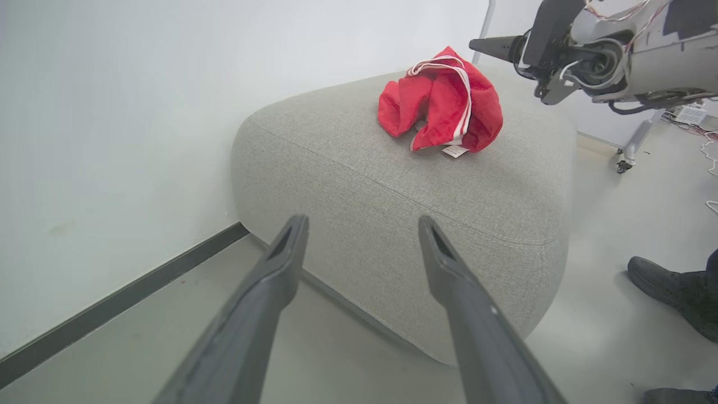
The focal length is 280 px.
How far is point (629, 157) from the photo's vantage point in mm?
1185

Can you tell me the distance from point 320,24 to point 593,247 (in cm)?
96.4

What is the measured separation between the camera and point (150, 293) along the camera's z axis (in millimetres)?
524

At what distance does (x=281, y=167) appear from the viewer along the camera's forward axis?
0.415 metres

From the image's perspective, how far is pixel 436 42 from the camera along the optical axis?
42.88 inches

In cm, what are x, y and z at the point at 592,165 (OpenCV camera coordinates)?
(109.0, -22.4, 124.2)

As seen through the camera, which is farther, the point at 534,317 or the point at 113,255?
the point at 113,255

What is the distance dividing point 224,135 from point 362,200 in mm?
333

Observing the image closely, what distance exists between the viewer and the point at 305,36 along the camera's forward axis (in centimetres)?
57.0

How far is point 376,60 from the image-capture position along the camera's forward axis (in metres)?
0.808

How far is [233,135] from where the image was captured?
0.535 meters

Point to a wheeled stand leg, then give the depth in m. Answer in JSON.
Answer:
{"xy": [634, 142], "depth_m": 1.219}

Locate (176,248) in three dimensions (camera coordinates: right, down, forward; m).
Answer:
(-0.369, 0.072, 0.541)

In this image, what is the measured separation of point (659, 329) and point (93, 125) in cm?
115.1

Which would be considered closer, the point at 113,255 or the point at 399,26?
the point at 113,255

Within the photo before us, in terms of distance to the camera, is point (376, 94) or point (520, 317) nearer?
point (520, 317)

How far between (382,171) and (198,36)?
35.5 centimetres

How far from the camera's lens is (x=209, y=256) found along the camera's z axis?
61.4cm
